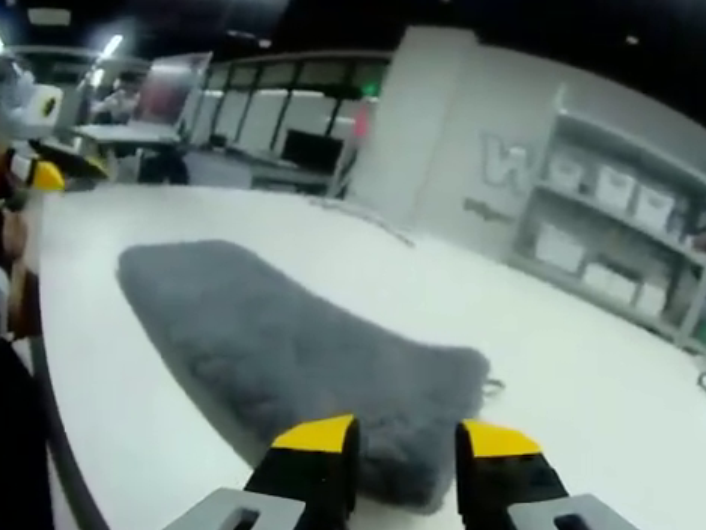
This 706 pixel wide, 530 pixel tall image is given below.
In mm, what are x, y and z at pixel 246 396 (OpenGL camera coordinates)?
(-64, -75, -168)

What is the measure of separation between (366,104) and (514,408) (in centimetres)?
406.1

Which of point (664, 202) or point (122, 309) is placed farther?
point (664, 202)

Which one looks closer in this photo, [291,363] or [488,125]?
[291,363]

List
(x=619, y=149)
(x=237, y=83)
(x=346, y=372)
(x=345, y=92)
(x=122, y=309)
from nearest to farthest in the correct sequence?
(x=346, y=372)
(x=122, y=309)
(x=619, y=149)
(x=345, y=92)
(x=237, y=83)

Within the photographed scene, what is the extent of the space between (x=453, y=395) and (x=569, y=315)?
0.670 m

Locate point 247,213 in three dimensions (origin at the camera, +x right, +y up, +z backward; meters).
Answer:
(-0.242, 0.118, -0.699)

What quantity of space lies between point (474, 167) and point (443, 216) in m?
0.536

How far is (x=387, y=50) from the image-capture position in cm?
323.3

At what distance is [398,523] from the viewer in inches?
5.13

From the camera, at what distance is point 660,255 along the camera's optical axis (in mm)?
1697

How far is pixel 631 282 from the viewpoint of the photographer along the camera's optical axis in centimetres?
172.5

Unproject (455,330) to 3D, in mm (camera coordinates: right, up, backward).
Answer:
(135, -87, -404)

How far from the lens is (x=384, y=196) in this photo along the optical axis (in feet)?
9.960

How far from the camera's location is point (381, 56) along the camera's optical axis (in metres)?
3.363

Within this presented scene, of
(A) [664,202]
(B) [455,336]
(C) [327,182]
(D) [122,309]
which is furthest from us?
(C) [327,182]

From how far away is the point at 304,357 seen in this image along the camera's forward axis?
20.9 centimetres

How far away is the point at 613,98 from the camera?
72.19 inches

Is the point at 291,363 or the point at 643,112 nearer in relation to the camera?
the point at 291,363

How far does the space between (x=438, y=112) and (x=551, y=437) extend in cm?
299.2

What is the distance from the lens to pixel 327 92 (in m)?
3.872

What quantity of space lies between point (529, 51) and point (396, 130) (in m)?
1.529

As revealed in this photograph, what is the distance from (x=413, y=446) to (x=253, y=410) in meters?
0.090
